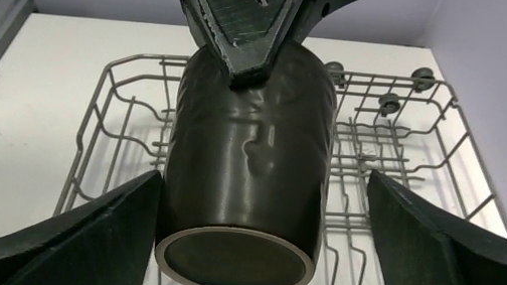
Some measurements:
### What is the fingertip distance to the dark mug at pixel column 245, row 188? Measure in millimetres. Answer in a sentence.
The Euclidean distance from the gripper fingertips to the dark mug at pixel column 245, row 188 is 38 mm.

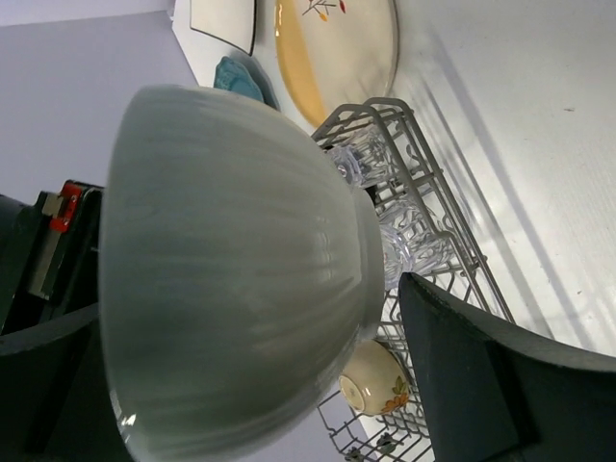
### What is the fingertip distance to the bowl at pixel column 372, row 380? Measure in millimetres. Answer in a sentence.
The Euclidean distance from the gripper fingertips to the bowl at pixel column 372, row 380 is 446 mm.

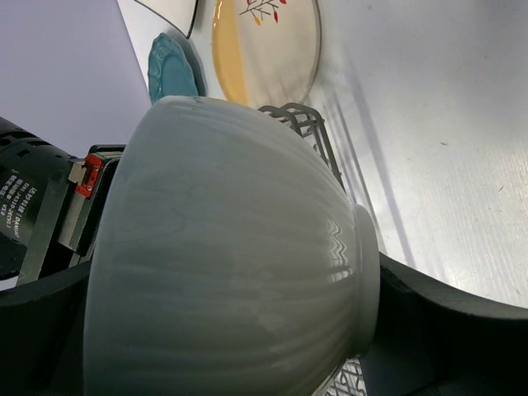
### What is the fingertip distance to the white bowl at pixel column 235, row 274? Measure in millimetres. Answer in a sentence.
The Euclidean distance from the gripper fingertips to the white bowl at pixel column 235, row 274 is 72 mm.

